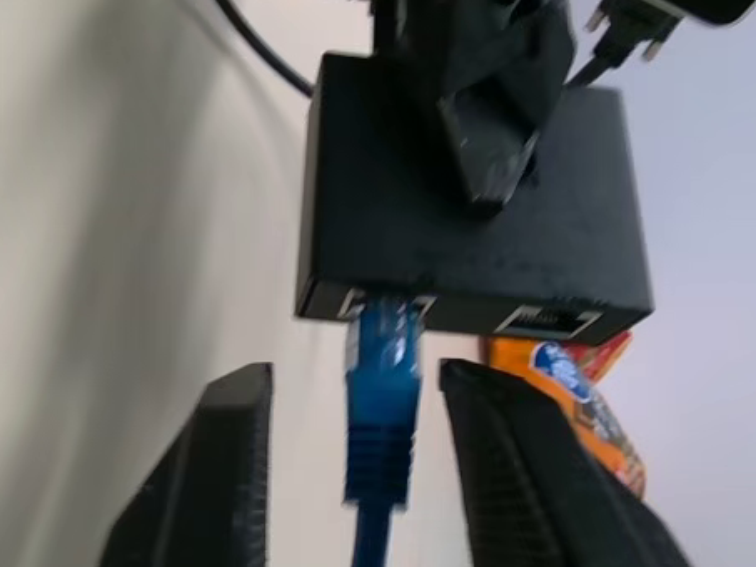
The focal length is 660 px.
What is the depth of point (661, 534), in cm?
6.4
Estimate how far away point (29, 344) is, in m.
0.145
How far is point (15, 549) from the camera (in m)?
0.128
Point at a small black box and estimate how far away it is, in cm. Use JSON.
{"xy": [554, 269], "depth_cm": 10.6}
